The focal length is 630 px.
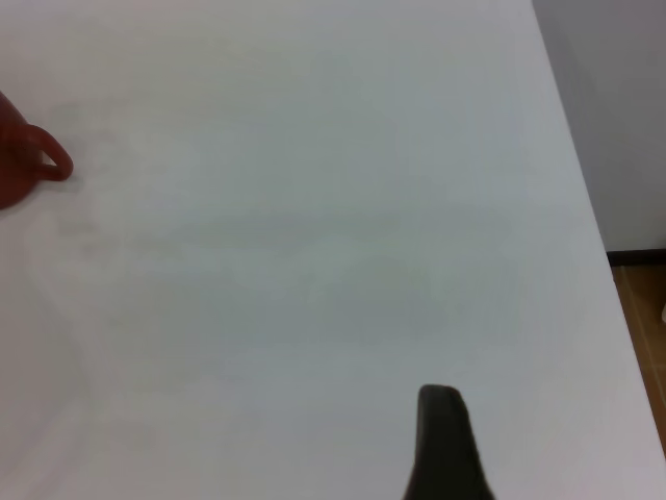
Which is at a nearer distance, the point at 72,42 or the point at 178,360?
the point at 178,360

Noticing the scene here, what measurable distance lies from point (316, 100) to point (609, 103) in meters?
0.623

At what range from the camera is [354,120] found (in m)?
0.604

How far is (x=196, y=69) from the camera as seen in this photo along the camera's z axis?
2.079 ft

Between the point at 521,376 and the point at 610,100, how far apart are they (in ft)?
2.317

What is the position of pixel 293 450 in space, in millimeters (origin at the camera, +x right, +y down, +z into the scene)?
(-23, 137, 448)

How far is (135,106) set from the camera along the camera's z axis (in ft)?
1.994

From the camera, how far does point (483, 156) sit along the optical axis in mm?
582

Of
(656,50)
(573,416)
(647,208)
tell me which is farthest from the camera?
(647,208)

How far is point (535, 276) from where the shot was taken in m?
0.519

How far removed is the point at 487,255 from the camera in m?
0.528

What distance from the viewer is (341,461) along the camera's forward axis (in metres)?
0.443

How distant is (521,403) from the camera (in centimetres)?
46.4

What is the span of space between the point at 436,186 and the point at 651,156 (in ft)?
2.613

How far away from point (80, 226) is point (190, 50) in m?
0.224

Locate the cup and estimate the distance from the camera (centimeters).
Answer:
(27, 166), 53.7 centimeters

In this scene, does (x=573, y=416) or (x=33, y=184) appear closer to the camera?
(x=573, y=416)

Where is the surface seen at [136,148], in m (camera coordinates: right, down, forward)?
(-0.174, -0.098, 0.583)
